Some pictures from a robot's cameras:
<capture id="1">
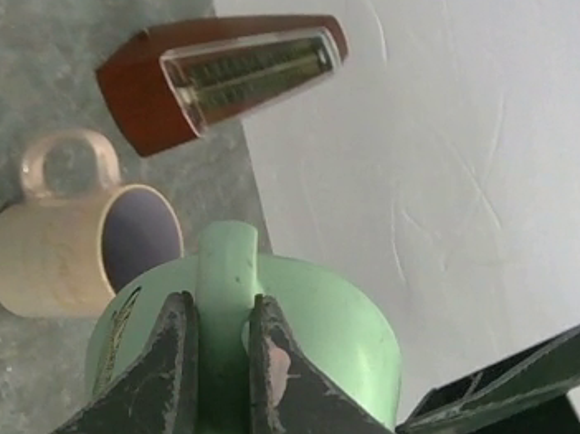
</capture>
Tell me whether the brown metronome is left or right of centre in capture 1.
left
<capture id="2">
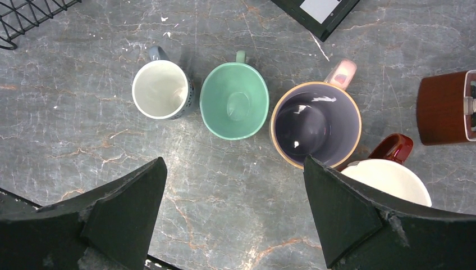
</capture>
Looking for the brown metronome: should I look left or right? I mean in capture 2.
right
